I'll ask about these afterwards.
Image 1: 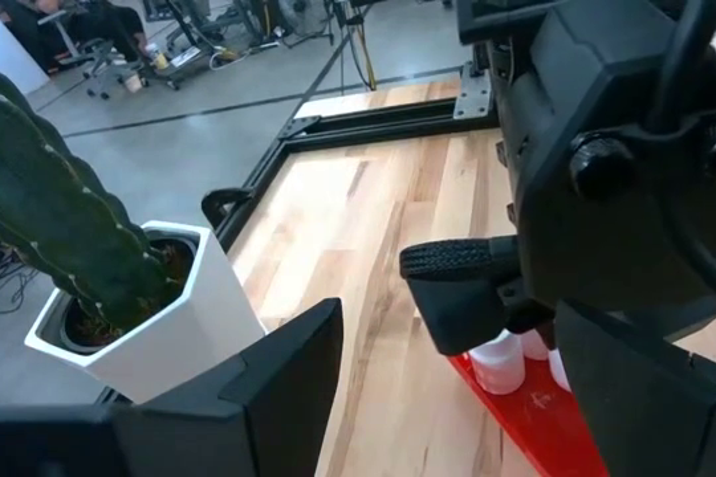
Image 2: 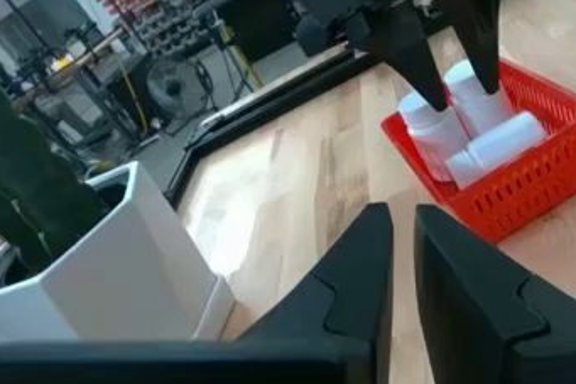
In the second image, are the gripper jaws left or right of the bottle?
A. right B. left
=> B
